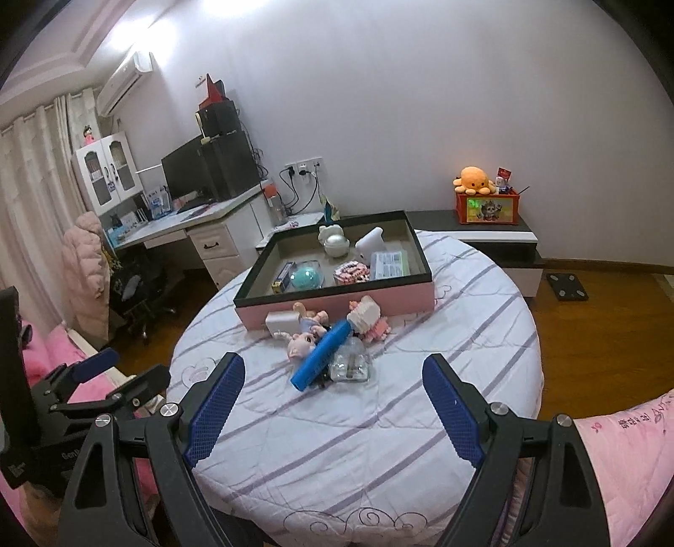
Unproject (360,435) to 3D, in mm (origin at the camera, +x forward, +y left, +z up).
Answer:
(217, -27, -139)

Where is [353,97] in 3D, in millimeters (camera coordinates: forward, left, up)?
(1093, -111, 1005)

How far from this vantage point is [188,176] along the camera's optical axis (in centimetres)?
148.4

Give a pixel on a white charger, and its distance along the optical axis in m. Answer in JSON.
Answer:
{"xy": [282, 323], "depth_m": 0.338}

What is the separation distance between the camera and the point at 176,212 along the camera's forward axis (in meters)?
1.753

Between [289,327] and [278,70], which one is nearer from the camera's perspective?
[289,327]

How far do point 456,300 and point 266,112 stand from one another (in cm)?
151.4

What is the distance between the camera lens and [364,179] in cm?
137.1

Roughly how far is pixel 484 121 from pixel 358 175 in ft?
2.572

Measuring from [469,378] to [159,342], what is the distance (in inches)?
79.07

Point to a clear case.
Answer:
(349, 365)

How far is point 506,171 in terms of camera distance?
40.88 inches

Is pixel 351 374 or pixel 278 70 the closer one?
pixel 351 374

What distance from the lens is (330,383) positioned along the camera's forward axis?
27.7cm

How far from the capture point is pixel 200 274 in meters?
2.346

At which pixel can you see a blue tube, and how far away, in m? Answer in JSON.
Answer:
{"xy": [322, 353], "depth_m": 0.281}

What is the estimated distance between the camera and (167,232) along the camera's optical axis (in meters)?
1.323

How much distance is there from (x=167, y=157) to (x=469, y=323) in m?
2.027

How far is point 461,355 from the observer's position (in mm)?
259

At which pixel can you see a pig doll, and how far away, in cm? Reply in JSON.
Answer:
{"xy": [300, 347], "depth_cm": 28.8}

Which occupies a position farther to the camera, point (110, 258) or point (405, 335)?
point (110, 258)

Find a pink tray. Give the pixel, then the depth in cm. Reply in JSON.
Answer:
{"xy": [404, 294], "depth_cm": 32.0}
